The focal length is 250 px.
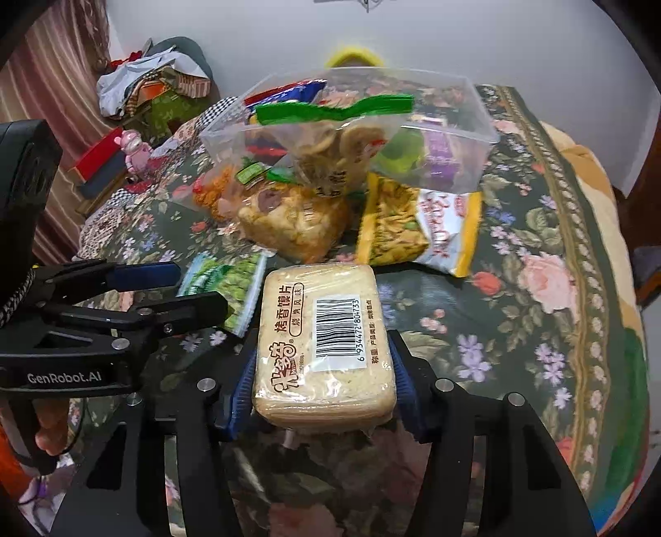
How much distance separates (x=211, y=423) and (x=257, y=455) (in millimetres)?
53

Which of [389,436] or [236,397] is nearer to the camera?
[236,397]

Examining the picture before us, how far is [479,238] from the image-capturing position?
0.159 metres

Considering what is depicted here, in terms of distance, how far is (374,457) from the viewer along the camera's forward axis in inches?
3.57

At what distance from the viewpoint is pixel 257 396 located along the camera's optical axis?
8.3 centimetres

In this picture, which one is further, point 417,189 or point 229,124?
point 229,124

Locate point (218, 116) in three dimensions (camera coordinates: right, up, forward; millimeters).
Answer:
(-108, 164, 211)

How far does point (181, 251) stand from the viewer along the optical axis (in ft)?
0.723

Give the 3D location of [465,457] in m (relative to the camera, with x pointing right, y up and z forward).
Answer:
(0.035, -0.045, 0.044)

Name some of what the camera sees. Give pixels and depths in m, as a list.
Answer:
- barcode (322, 338): 0.096 m

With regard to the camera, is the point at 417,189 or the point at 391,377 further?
the point at 417,189

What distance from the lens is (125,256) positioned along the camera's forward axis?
231 millimetres

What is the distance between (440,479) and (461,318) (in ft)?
0.355

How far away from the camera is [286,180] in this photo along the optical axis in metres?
0.177

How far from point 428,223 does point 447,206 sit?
18 mm

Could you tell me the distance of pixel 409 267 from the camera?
15.5 centimetres

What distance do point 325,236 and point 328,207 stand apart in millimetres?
19

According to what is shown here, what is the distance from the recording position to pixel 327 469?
0.088 m
